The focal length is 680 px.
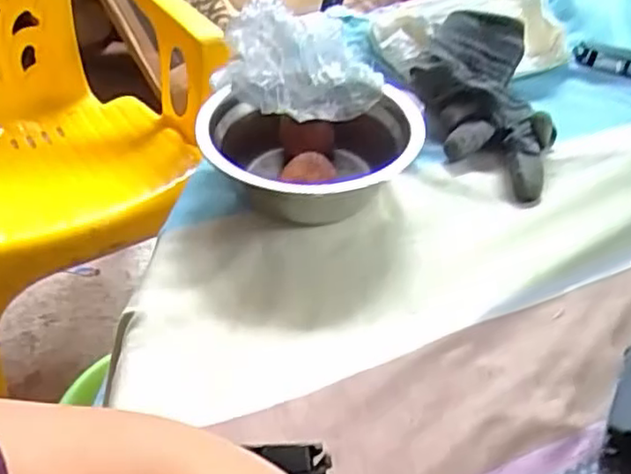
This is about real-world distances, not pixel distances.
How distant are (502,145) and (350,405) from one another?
0.231m

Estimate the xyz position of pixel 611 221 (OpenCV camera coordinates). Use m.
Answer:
(0.179, -0.010, 0.422)

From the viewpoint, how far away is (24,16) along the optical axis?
1.321 metres

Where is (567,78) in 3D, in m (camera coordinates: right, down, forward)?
(0.206, -0.130, 0.570)

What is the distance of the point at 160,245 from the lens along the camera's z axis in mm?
408

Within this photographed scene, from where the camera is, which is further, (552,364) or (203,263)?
(203,263)

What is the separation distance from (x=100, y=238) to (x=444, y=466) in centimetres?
83.7

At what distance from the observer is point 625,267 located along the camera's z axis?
0.406m

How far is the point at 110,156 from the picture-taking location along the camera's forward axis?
1253 mm

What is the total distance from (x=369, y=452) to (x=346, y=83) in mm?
244

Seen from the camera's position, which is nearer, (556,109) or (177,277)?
(177,277)

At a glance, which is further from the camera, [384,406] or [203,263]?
[203,263]

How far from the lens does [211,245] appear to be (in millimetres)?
408

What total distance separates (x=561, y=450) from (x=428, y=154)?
0.224 meters

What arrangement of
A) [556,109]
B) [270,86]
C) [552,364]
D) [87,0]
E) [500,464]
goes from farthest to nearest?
1. [87,0]
2. [556,109]
3. [270,86]
4. [552,364]
5. [500,464]

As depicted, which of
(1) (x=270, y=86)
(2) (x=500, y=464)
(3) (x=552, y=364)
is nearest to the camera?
(2) (x=500, y=464)

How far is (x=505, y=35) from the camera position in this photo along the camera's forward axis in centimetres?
53.0

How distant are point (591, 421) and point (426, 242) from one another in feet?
0.452

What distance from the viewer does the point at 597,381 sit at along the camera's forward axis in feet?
1.131

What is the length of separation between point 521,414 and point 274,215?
183 millimetres

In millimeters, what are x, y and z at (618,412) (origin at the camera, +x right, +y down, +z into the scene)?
(133, 77, 306)

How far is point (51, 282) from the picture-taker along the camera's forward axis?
1534 mm

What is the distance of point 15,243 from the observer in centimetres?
99.4
